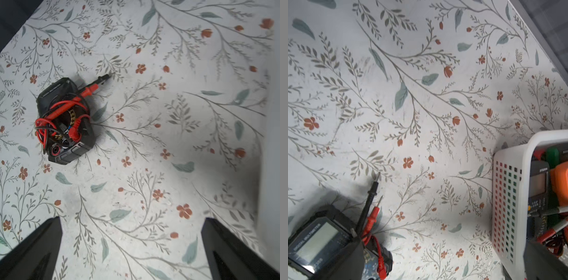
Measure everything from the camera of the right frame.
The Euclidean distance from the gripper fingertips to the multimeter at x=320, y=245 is 18.1 cm.
